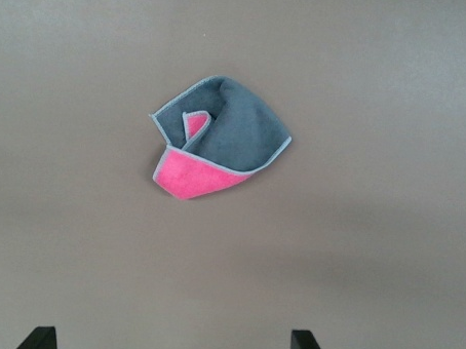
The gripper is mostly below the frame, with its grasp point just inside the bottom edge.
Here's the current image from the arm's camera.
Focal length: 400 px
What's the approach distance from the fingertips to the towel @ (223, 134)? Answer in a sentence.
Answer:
The forward distance from the fingertips along the gripper's axis to the towel is 38.9 centimeters.
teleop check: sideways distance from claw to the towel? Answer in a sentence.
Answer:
To line the gripper up with the towel, it needs to move 4.1 centimeters right.
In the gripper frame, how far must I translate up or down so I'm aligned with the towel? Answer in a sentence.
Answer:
Viewed through the wrist-mounted camera, the towel is displaced vertically from the gripper's boresight by 9.3 centimeters up.
